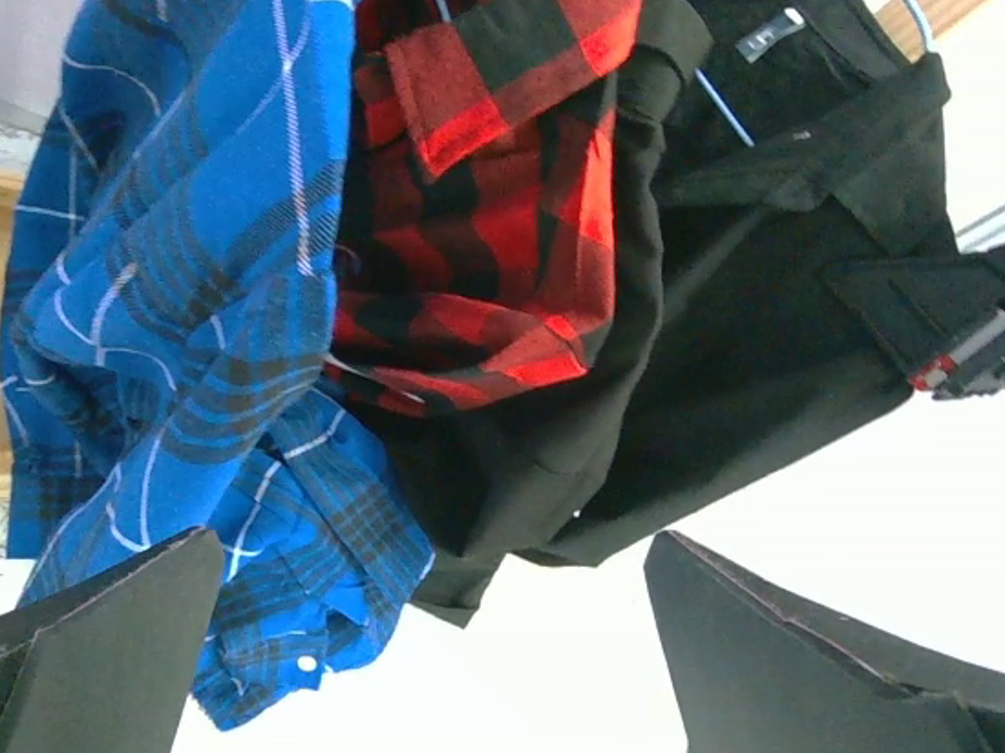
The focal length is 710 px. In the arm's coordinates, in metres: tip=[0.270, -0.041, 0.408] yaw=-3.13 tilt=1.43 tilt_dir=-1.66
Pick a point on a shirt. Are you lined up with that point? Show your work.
Shirt: pixel (172, 291)
Where the gripper would land if lowered vertically: (74, 737)
Error right in the image ~ -0.052 m, after correcting for the viewing angle (in raw pixels, the point is right of the landing spot)
Error up in the image ~ 0.086 m
Image right, in the arm's axes = (cos(yaw), sin(yaw)) = (cos(-3.13), sin(-3.13)) = (-1.000, -0.012)
Image up, in the arm's axes = (-sin(yaw), cos(yaw)) = (0.012, -1.000)
Move = error right * image right + error up * image up = -0.052 * (-1.000, -0.012) + 0.086 * (0.012, -1.000) = (0.053, -0.085) m
New position = tip + move = (0.270, -0.041) + (0.053, -0.085) = (0.323, -0.126) m
Distance to move = sqrt(0.053**2 + (-0.085)**2) = 0.100 m
Lined up (within 0.02 m)? 0.100 >= 0.02, so no
